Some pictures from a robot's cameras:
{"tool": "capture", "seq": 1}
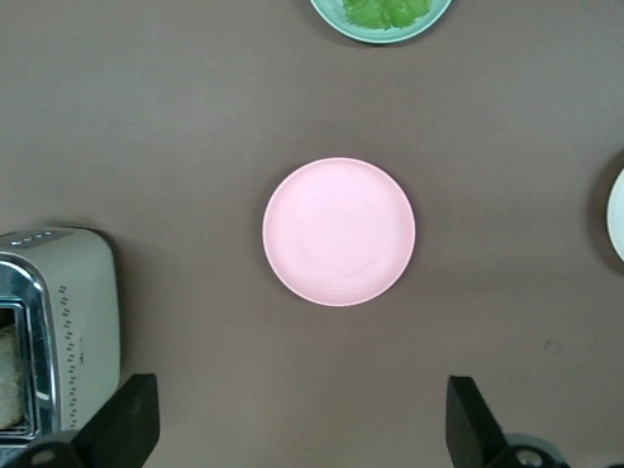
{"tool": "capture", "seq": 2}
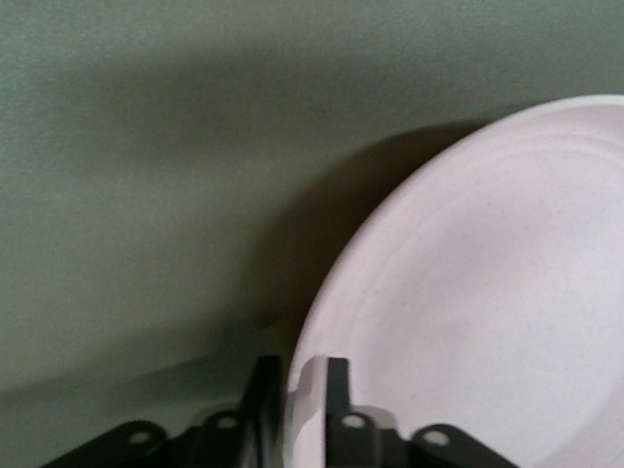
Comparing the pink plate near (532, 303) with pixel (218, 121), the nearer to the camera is pixel (218, 121).
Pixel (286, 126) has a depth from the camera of 15 cm.
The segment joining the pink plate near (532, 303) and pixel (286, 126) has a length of 11 cm.
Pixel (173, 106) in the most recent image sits 14 cm from the camera.
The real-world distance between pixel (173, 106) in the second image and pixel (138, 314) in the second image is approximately 6 cm.
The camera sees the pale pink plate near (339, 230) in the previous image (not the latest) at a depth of 66 cm.
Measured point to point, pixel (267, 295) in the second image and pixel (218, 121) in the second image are 6 cm apart.
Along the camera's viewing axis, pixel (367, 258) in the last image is 16 cm out.
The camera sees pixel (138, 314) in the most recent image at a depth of 15 cm.
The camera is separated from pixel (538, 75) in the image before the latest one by 62 cm.
